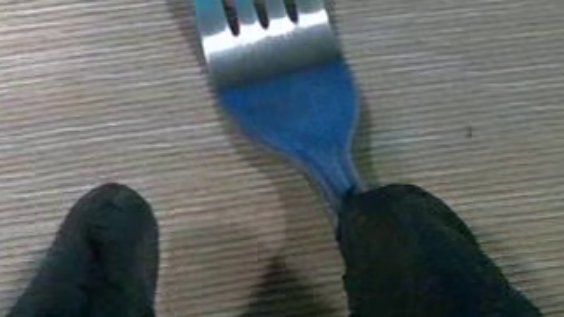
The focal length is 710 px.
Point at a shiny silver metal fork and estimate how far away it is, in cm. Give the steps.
Location: (281, 77)
Edge pixels: (200, 38), (322, 3)
Size in pixels = √((322 - 200)² + (38 - 3)²) = 127 px
Actual size ≈ 2.5 cm
Depth = focal length × actual size / size in pixels = 710 × 2.5 / 127 = 14.0 cm
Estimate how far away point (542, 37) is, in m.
0.145
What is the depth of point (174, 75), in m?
0.139
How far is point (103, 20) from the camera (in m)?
0.145
